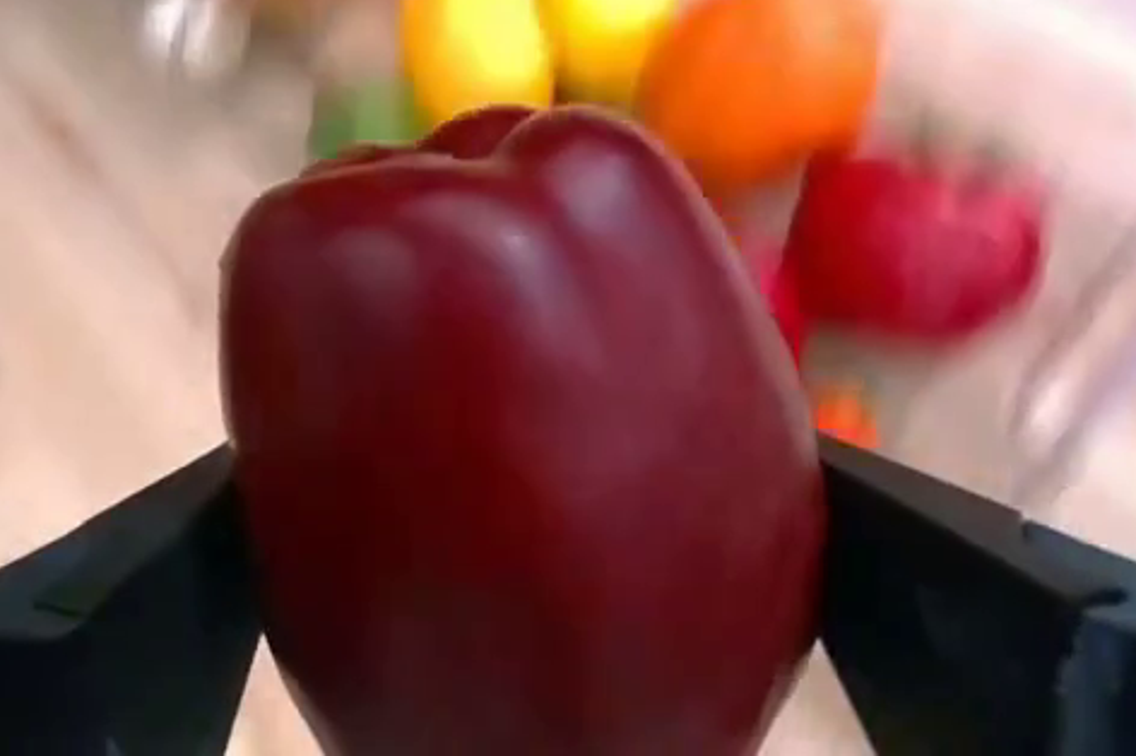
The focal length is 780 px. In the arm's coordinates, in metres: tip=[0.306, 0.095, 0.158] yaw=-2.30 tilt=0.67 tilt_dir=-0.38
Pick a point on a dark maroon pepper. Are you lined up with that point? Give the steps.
Dark maroon pepper: pixel (525, 420)
Where the gripper would land if lowered vertically: (542, 459)
Gap right in the picture ≈ 0.008 m, after correcting for the viewing angle (in raw pixels, the point is left of the landing spot)
Gap up in the picture ≈ -0.001 m
Picture right, in the arm's axes = (cos(yaw), sin(yaw)) = (cos(-2.30), sin(-2.30)) = (-0.666, -0.746)
Picture up, in the arm's axes = (-sin(yaw), cos(yaw)) = (0.746, -0.666)
Move = gap right × picture right + gap up × picture up = 0.008 × (-0.666, -0.746) + (-0.001) × (0.746, -0.666) = (-0.006, -0.005) m
Target = tip + move = (0.306, 0.095) + (-0.006, -0.005) = (0.300, 0.090) m
Distance to move = √((-0.006)² + (-0.005)²) = 0.008 m
Lined up (within 0.02 m)? 0.008 < 0.02, so yes
